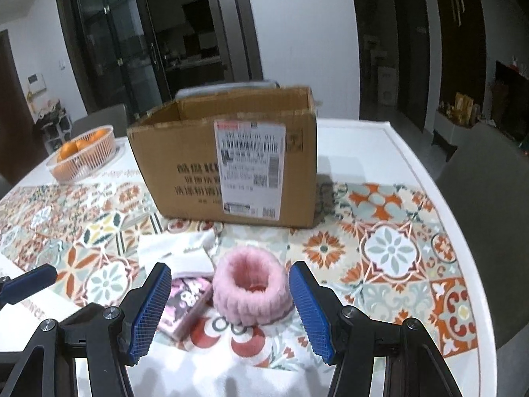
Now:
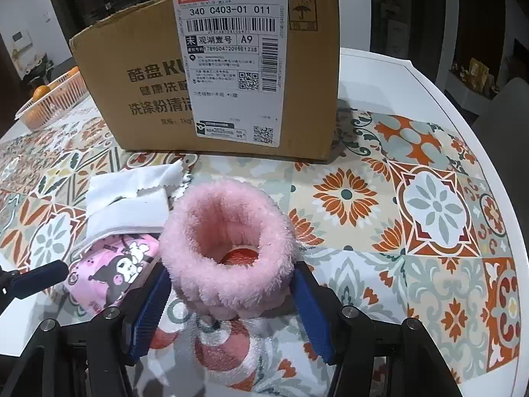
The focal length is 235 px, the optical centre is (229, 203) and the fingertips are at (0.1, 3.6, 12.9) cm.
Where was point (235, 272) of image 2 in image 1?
[256, 294]
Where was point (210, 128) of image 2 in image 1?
[233, 208]
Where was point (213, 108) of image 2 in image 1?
[237, 195]
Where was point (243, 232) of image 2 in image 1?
[258, 275]
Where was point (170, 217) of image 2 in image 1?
[218, 267]
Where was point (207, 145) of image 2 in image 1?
[230, 218]
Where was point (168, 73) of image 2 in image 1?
[207, 171]
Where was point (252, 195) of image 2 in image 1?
[263, 254]
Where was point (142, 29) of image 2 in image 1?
[190, 140]
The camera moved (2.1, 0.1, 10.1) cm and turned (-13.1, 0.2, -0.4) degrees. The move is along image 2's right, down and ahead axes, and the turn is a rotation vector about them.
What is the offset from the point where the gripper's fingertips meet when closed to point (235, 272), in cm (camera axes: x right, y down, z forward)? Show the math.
Match in image 1: (256, 294)
Lens distortion: too large to triangulate
Depth ≈ 9.8 cm
Right of the camera = (x - centre x) * depth / focal length = (235 - 229) * 9.8 / 235 = 0.3 cm
Down from the camera = (y - centre y) * depth / focal length = (272 - 203) * 9.8 / 235 = 2.9 cm
From the fingertips = (right, down, depth) - fingertips = (0.3, 2.9, 9.8) - (0.1, 3.6, 12.9) = (0.2, -0.7, -3.1) cm
If I closed now, would that point be between the fingertips? maybe
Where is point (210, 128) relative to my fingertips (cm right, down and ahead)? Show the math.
Match in image 1: (233, 208)
Lens distortion: too large to triangulate
Depth ≈ 19.2 cm
Right of the camera ≈ -1.6 cm
Down from the camera ≈ -6.4 cm
From the fingertips = (right, down, depth) - fingertips = (-1.6, -6.4, 19.2) - (0.1, 3.6, 12.9) = (-1.7, -10.0, 6.3) cm
If I closed now, would that point be between the fingertips? no
